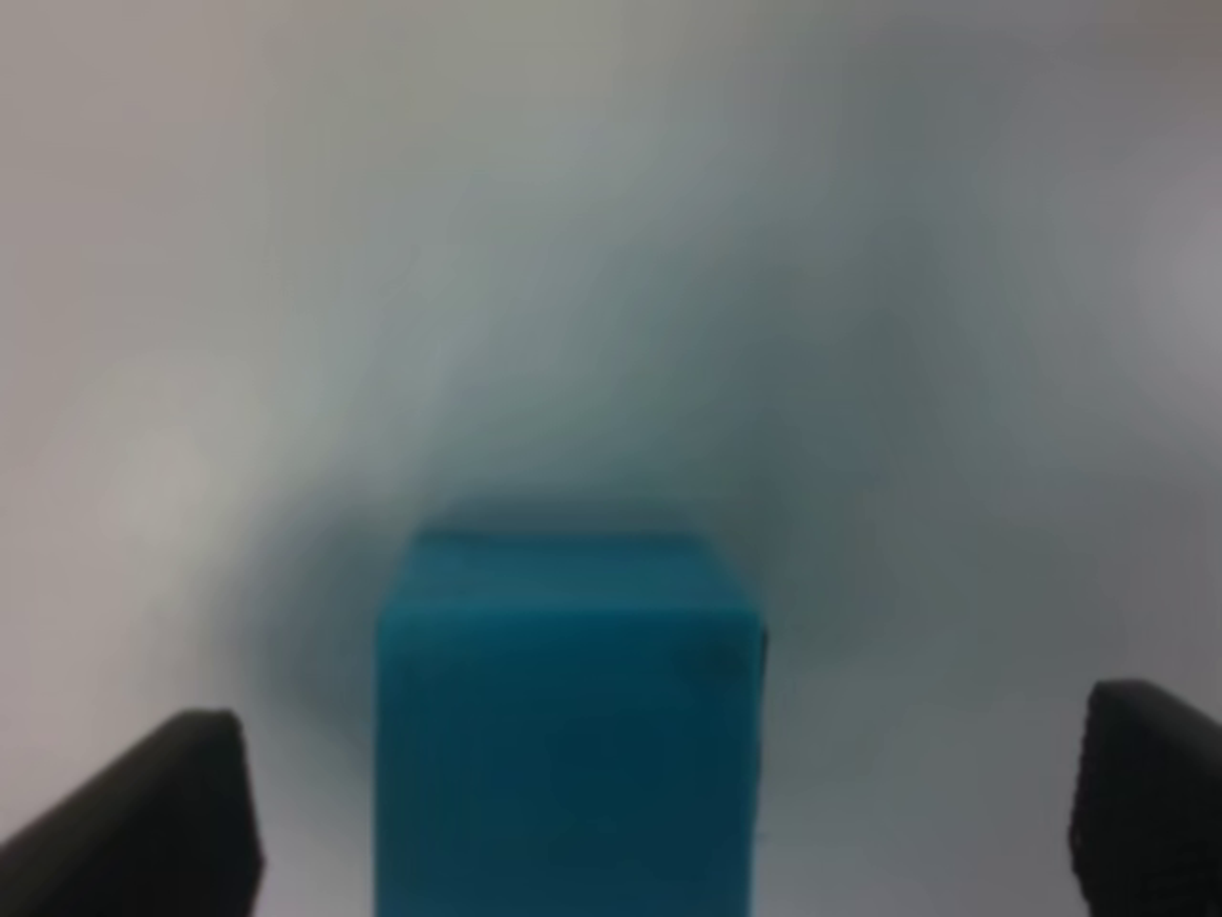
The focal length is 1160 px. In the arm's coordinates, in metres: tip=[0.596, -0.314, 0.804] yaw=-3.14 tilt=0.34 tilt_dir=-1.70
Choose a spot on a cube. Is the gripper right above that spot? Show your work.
Cube: pixel (564, 736)
Where the gripper would land: (639, 749)
Gap right in the picture ≈ -0.008 m
Gap up in the picture ≈ 0.003 m
Picture right, in the arm's axes = (cos(yaw), sin(yaw)) = (cos(-3.14), sin(-3.14)) = (-1.000, -0.002)
Picture up, in the arm's axes = (-sin(yaw), cos(yaw)) = (0.002, -1.000)
Move = gap right × picture right + gap up × picture up = -0.008 × (-1.000, -0.002) + 0.003 × (0.002, -1.000) = (0.008, -0.003) m
New position = tip + move = (0.596, -0.314) + (0.008, -0.003) = (0.604, -0.317) m
Length of the move = √(0.008² + (-0.003)²) = 0.009 m
Lined up (within 0.02 m)? 0.009 < 0.02, so yes
